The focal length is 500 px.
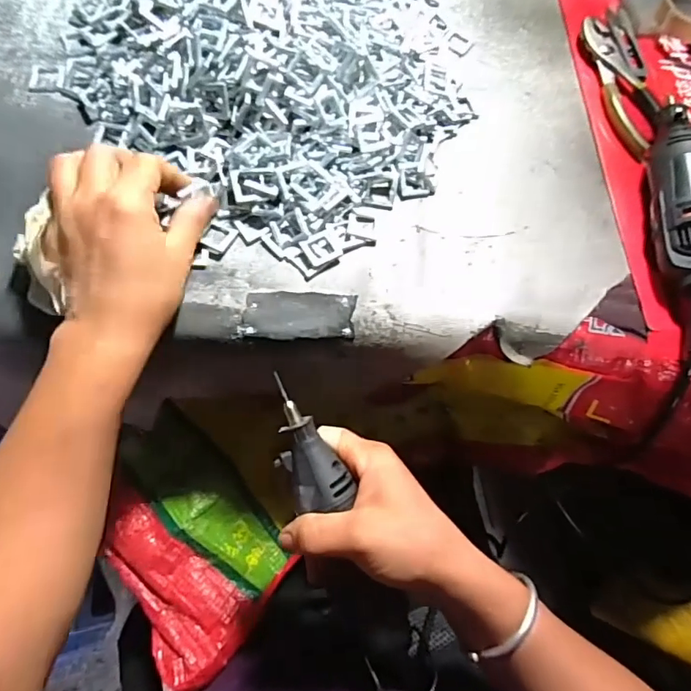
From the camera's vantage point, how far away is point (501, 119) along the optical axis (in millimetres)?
428

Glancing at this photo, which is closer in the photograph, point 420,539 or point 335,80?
point 420,539

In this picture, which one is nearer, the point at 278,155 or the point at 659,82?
the point at 278,155

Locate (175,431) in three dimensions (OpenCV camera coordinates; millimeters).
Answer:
(-158, 80, 469)

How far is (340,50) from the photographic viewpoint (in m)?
0.391

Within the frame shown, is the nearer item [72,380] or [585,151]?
[72,380]

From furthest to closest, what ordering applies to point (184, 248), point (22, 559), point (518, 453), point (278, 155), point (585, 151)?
point (518, 453), point (585, 151), point (278, 155), point (184, 248), point (22, 559)

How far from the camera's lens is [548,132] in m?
0.430

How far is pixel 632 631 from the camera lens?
0.658 meters

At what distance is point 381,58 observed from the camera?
406 mm

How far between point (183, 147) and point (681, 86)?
0.456 metres

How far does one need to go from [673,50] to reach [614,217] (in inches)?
8.67

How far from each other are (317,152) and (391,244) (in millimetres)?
89

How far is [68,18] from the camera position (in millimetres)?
430

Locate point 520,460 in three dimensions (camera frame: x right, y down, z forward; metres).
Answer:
(0.189, 0.124, 0.533)

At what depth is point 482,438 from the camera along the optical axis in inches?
21.74

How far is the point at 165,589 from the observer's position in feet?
1.377

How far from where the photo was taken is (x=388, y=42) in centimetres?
41.2

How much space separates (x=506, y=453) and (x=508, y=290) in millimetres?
246

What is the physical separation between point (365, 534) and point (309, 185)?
24.3 cm

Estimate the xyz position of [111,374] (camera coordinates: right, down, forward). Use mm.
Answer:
(-133, 16, 287)

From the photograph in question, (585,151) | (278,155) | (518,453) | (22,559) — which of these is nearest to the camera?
(22,559)

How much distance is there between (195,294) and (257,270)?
0.153 ft
